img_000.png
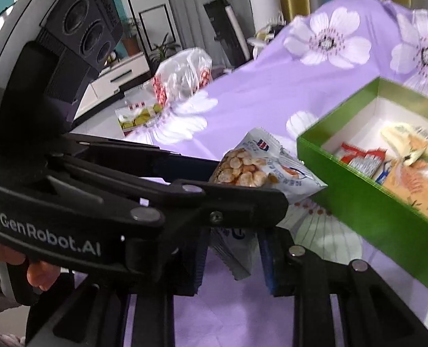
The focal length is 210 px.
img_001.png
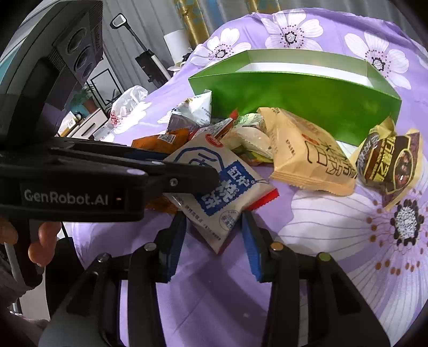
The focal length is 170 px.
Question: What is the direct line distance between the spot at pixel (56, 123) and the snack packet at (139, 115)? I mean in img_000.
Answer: 72.0 cm

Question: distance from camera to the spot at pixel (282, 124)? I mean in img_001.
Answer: 11.1 cm

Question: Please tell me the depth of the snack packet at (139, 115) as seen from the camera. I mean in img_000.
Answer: 74.9 cm

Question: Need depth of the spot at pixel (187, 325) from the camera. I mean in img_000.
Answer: 14.2 cm

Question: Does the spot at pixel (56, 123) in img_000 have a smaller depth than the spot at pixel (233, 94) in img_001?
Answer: Yes

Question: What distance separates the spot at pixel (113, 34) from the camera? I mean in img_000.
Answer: 10.1 cm

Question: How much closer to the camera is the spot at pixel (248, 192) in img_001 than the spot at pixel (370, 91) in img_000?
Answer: 8.6 cm

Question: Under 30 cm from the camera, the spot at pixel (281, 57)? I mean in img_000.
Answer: No

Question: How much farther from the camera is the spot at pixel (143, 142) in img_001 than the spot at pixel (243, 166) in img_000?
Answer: 4.4 cm

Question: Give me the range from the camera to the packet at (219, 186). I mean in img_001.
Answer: 12.0 cm

